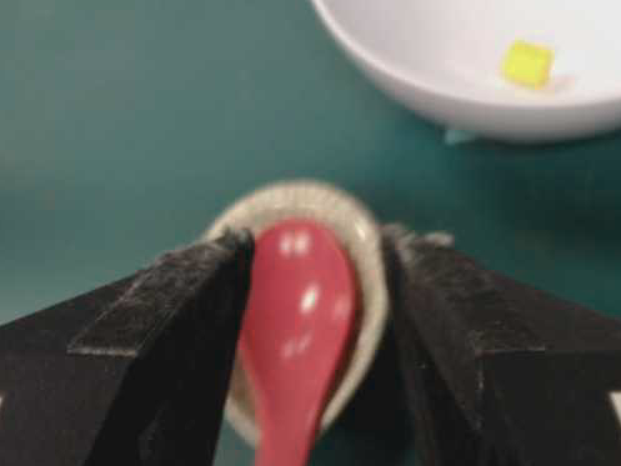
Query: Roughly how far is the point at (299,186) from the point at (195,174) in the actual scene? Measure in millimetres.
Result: 62mm
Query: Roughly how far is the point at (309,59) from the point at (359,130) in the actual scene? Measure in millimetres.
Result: 47mm
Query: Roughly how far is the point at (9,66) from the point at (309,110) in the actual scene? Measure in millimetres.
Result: 144mm
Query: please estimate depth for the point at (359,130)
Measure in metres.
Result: 0.315m
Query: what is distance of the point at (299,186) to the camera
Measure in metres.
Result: 0.268m
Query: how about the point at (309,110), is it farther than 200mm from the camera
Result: yes
